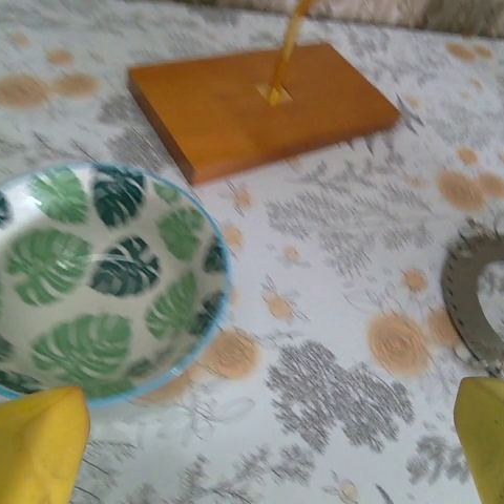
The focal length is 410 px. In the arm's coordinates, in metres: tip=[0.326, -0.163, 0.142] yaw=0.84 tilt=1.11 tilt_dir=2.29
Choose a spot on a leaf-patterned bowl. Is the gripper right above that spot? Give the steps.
Leaf-patterned bowl: at (202, 236)
Going straight down, the gripper lands at: (207, 482)
Gap right in the picture ≈ -0.016 m
Gap up in the picture ≈ 0.104 m
Picture right, in the arm's axes = (cos(yaw), sin(yaw)) = (cos(0.84), sin(0.84)) = (0.667, 0.745)
Picture up, in the arm's axes = (-sin(yaw), cos(yaw)) = (-0.745, 0.667)
Move = gap right × picture right + gap up × picture up = -0.016 × (0.667, 0.745) + 0.104 × (-0.745, 0.667) = (-0.088, 0.057) m
Goal = tip + move = (0.326, -0.163) + (-0.088, 0.057) = (0.238, -0.106) m
Length of the move = √((-0.088)² + 0.057²) = 0.105 m
Lined up (within 0.02 m)? 0.105 ≥ 0.02, so no
